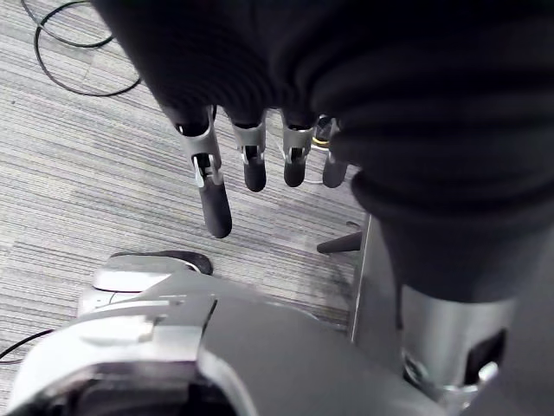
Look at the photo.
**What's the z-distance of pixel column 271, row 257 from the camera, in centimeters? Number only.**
61.1

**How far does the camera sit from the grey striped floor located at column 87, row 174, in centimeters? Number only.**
51.9

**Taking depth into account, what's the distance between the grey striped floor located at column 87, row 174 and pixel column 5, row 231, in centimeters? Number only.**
16.7

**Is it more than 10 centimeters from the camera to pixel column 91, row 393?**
No

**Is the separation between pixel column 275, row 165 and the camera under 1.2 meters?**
Yes

